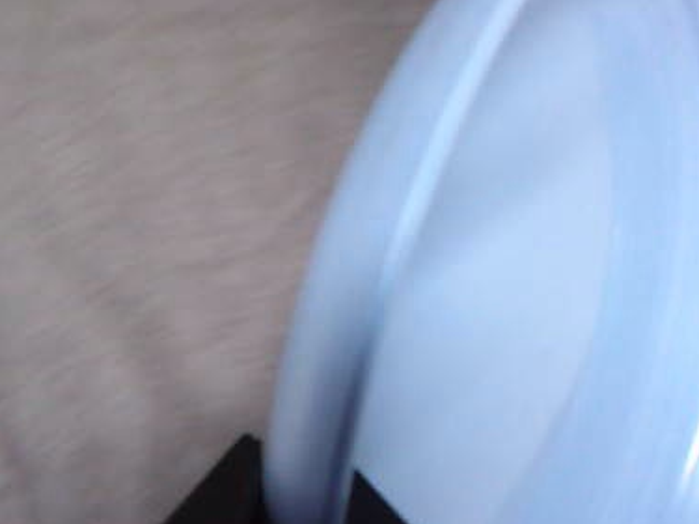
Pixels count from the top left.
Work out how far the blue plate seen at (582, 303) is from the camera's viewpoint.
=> 8.0 inches
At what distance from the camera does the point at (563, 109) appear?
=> 7.0 inches
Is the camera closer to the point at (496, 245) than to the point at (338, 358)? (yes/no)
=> no
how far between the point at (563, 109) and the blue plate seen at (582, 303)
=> 2.0 inches
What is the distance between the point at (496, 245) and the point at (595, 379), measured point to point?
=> 2.4 inches
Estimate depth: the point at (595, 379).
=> 8.4 inches
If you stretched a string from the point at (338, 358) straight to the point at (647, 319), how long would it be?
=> 6.2 inches
